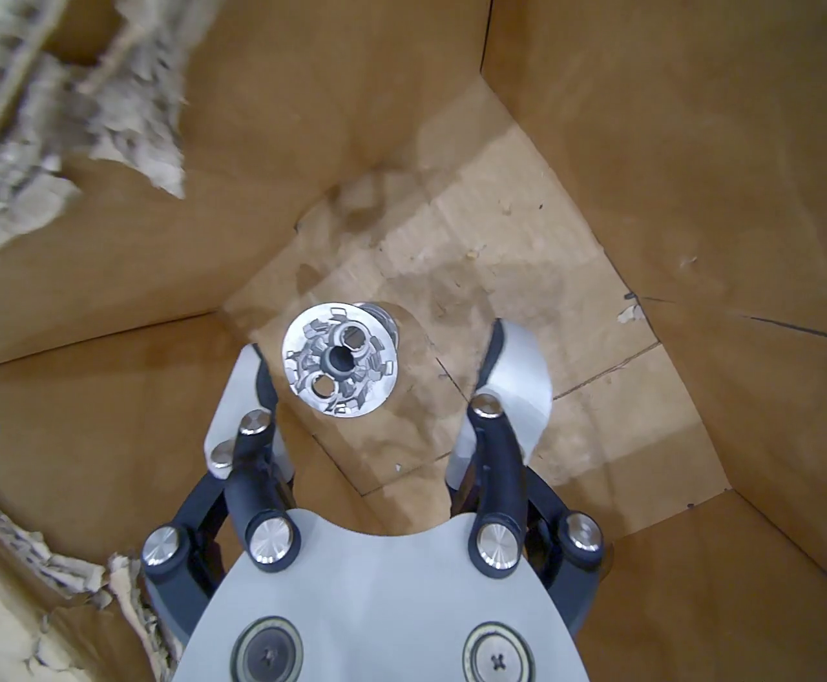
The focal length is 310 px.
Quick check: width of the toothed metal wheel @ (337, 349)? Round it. Best guess: 6 centimetres.
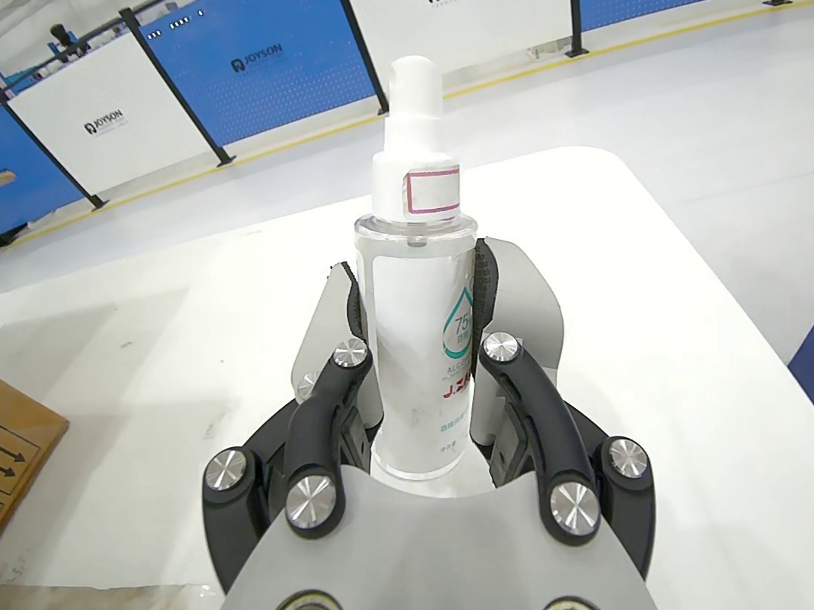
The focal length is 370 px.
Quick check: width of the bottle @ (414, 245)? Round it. Best guess: 3 centimetres.
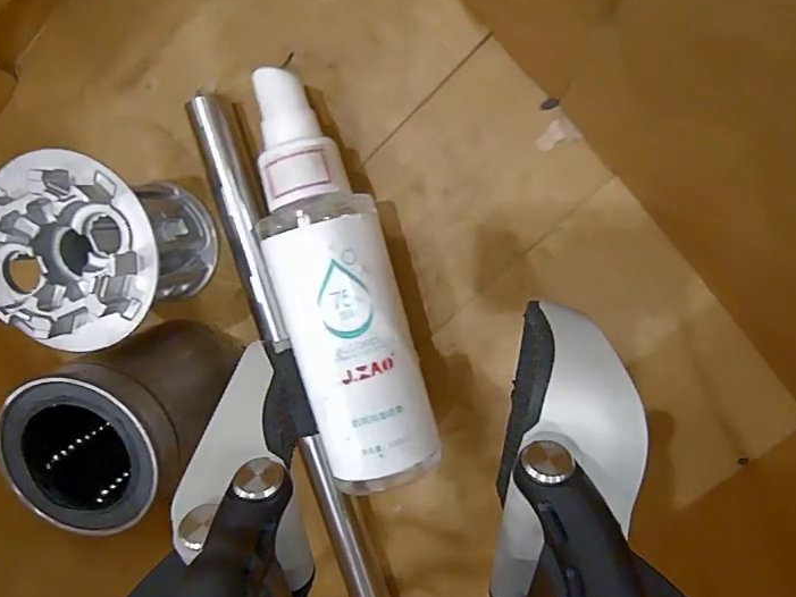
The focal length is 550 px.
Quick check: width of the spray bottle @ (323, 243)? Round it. Best guess: 4 centimetres.
